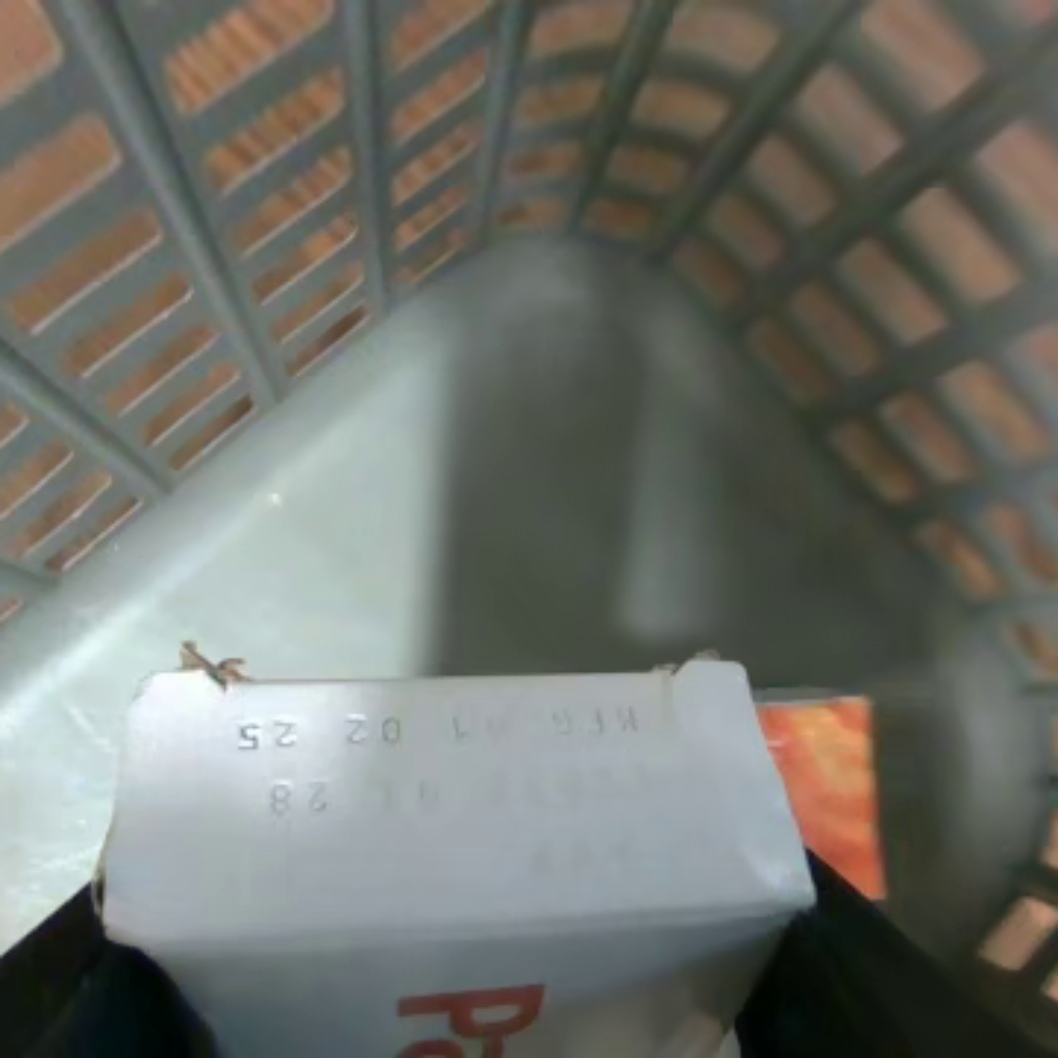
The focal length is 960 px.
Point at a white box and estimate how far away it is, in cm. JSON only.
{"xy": [448, 868], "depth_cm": 6.7}
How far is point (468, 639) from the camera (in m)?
0.255
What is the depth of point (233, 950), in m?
0.064
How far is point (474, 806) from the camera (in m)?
0.070
